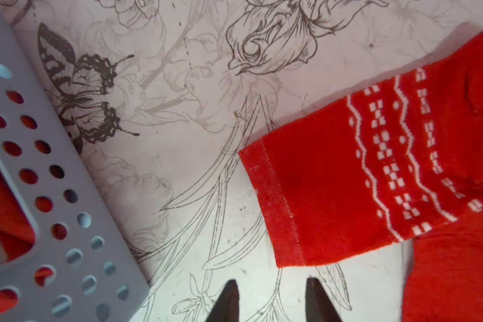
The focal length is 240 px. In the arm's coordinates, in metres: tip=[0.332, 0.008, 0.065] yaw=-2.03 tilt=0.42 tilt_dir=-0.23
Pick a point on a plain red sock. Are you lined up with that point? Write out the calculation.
Plain red sock: at (475, 299)
Spot straight below the gripper: (281, 246)
Error right in the picture ≈ 0.111 m
Error up in the picture ≈ -0.029 m
Picture right, in the arm's axes = (cos(yaw), sin(yaw)) = (cos(-2.03), sin(-2.03)) = (-0.443, -0.896)
Picture up, in the arm's axes = (-sin(yaw), cos(yaw)) = (0.896, -0.443)
Move = error right × picture right + error up × picture up = 0.111 × (-0.443, -0.896) + (-0.029) × (0.896, -0.443) = (-0.075, -0.087) m
Goal = tip + move = (0.332, 0.008) + (-0.075, -0.087) = (0.257, -0.079) m
Distance to move = √((-0.075)² + (-0.087)²) = 0.115 m
Lined up (within 0.02 m)? 0.115 ≥ 0.02, so no
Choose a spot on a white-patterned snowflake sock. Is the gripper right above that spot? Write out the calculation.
White-patterned snowflake sock: at (419, 160)
Spot straight below the gripper: (281, 246)
Error right in the picture ≈ 0.076 m
Error up in the picture ≈ 0.047 m
Picture right, in the arm's axes = (cos(yaw), sin(yaw)) = (cos(-2.03), sin(-2.03)) = (-0.443, -0.896)
Picture up, in the arm's axes = (-sin(yaw), cos(yaw)) = (0.896, -0.443)
Move = error right × picture right + error up × picture up = 0.076 × (-0.443, -0.896) + 0.047 × (0.896, -0.443) = (0.008, -0.089) m
Goal = tip + move = (0.332, 0.008) + (0.008, -0.089) = (0.340, -0.081) m
Distance to move = √(0.008² + (-0.089)²) = 0.089 m
Lined up (within 0.02 m)? 0.089 ≥ 0.02, so no
